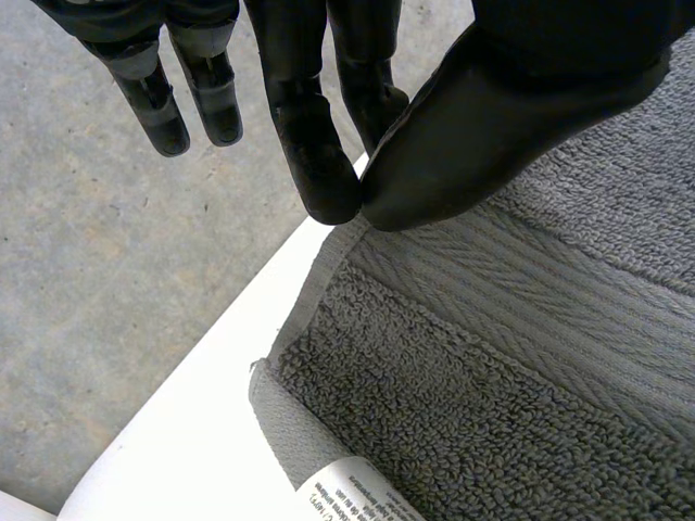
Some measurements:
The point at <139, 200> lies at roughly 47cm from the camera.
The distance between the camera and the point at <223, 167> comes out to 51cm.
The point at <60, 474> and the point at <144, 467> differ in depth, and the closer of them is the point at <144, 467>.
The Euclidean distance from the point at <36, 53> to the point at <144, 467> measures 41cm.
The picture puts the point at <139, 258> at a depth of 48cm.
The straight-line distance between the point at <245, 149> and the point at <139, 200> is 14cm.
